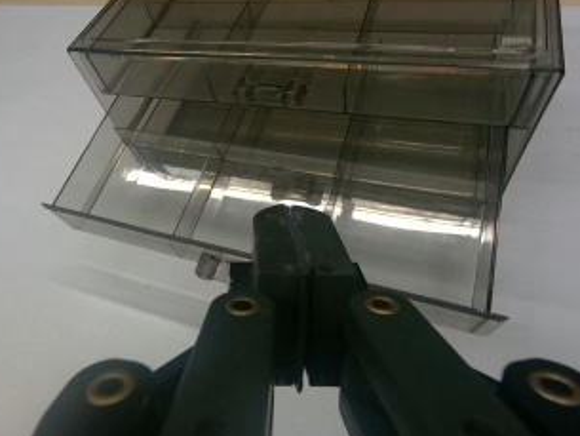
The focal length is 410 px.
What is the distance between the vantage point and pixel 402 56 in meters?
0.176

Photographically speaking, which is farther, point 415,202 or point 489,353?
point 415,202

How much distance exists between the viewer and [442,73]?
17.5 centimetres

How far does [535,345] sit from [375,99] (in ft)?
0.452

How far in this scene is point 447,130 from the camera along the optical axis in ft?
0.903

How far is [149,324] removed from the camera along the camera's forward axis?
233 mm

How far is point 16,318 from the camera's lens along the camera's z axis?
0.244 metres

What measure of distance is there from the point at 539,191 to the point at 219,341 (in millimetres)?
244

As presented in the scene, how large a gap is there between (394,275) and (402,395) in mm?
181

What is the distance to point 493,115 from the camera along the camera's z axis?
0.185 m

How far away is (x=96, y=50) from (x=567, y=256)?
0.892ft

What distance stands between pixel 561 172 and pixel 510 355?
0.386ft

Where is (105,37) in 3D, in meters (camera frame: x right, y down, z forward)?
(-0.104, -0.102, 0.223)

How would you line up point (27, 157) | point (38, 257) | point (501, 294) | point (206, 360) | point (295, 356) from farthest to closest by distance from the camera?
point (27, 157)
point (38, 257)
point (501, 294)
point (295, 356)
point (206, 360)

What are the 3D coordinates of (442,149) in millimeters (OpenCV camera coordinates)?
(95, -43, 270)

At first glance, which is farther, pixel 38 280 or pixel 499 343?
pixel 38 280

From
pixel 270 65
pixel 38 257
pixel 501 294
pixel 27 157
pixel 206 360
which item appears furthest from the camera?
pixel 27 157

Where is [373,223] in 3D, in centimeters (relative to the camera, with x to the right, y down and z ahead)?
(4.8, 0.3, 25.0)

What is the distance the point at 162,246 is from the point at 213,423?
17.2 centimetres

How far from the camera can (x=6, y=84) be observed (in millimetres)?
390

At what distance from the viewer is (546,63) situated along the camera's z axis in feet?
0.524

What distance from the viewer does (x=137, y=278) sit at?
0.249 m

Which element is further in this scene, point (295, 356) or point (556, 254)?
point (556, 254)
